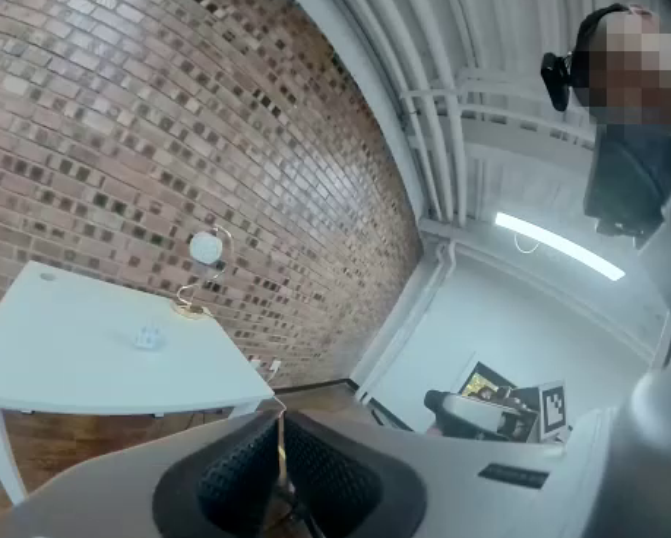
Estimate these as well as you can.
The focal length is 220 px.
In three-dimensional space, how far apart are the spot at (x=208, y=142) and the spot at (x=255, y=258) (centimetres)? No need to be exact. Say it as you would aloud.
Answer: sixty-two centimetres
In three-dimensional space, how far apart are the spot at (x=348, y=117) and the spot at (x=418, y=130) (centimetres)? No need to be exact. Say it as you would aloud.
Answer: sixty-five centimetres
In three-dimensional space, how far apart are the spot at (x=325, y=152) and the spot at (x=307, y=399) (centimetres)? No need to be exact. Say it as you would aloud.
Answer: two hundred thirty-five centimetres
The spot at (x=325, y=152) vs the spot at (x=418, y=130), which is nearer the lens?
Answer: the spot at (x=325, y=152)
depth of the spot at (x=348, y=117)
(Unit: centimetres) No need to be exact. Say it as you would aloud.
Answer: one hundred thirty-three centimetres
Measure how much further back the spot at (x=208, y=142) is relative to the spot at (x=189, y=389). (Unit: centimetres) No need to be exact. Say it as you would aloud.
Answer: thirty-three centimetres
